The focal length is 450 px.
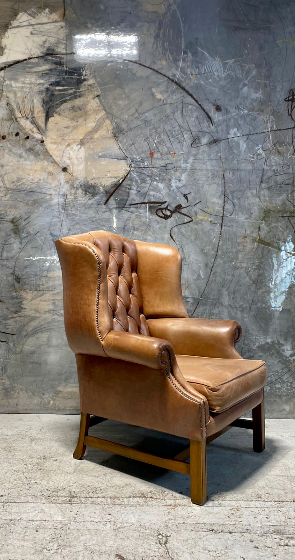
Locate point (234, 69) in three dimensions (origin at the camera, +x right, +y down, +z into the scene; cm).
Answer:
(59, -142, 303)

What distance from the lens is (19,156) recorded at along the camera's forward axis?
3.09 m

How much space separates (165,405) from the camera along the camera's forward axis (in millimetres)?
1921

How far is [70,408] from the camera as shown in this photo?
3030mm

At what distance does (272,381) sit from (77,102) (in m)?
2.29

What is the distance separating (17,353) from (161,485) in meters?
1.49

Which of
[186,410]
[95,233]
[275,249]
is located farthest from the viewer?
[275,249]

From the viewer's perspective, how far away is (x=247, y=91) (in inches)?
119

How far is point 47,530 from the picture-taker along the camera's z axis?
1.62 m

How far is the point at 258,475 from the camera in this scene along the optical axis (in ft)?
6.88

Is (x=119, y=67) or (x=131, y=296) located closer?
(x=131, y=296)

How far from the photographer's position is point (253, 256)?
9.88ft

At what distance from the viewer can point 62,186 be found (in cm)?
307

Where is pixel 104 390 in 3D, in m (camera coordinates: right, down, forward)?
(-0.20, 0.53, 2.15)

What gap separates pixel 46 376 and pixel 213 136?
6.48ft

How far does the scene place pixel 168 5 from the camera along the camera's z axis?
3057 mm

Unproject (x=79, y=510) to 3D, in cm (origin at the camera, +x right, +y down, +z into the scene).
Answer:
(-26, 90, 176)

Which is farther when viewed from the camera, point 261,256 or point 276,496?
point 261,256

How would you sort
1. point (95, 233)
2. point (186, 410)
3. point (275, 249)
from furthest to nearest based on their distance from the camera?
1. point (275, 249)
2. point (95, 233)
3. point (186, 410)

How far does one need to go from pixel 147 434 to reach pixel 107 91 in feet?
7.39

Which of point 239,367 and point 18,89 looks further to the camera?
point 18,89

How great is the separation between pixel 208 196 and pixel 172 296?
0.82m

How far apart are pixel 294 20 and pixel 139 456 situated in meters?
2.88
